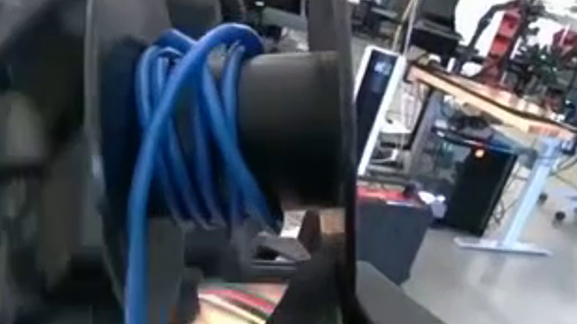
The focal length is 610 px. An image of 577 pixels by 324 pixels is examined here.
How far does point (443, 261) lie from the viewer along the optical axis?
3.076m

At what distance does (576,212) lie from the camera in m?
4.406

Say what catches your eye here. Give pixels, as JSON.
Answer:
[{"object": "wound cord", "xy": [173, 137]}, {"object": "black spool", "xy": [296, 130]}]

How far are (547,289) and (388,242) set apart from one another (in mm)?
1170

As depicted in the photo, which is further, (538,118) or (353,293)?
(538,118)

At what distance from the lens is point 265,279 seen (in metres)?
0.709

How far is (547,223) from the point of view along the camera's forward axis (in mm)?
4159

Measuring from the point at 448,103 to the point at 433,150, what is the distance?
29.3 centimetres

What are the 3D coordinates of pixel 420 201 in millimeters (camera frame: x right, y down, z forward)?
(566, 170, 2593)

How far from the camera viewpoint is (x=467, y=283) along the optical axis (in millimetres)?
2895

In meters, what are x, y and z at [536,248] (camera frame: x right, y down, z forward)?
(1.473, 0.513, 3.569)

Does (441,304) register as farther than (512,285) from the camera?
No

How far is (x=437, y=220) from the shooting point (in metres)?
3.530

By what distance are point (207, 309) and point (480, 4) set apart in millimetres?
3679

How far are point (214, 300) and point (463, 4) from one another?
3617 mm

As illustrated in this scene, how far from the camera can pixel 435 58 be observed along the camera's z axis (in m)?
3.777

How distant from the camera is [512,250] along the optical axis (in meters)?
3.463
